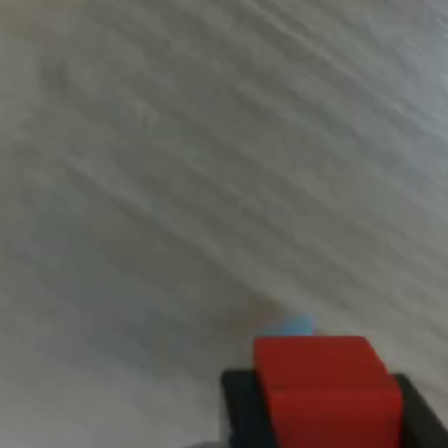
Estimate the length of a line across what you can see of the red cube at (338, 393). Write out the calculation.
Real size ≈ 2.5 cm
Edge pixels: (265, 393), (400, 393)
Size in pixels = 400 − 265 = 135 px
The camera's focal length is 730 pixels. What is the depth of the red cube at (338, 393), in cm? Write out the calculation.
Distance = focal length × real size / size in pixels = 730 × 2.5 / 135 = 13.5 cm
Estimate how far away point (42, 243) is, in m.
0.179
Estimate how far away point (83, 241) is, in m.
0.179
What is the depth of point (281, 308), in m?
0.184
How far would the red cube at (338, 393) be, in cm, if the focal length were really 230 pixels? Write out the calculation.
Distance = focal length × real size / size in pixels = 230 × 2.5 / 135 = 4.3 cm
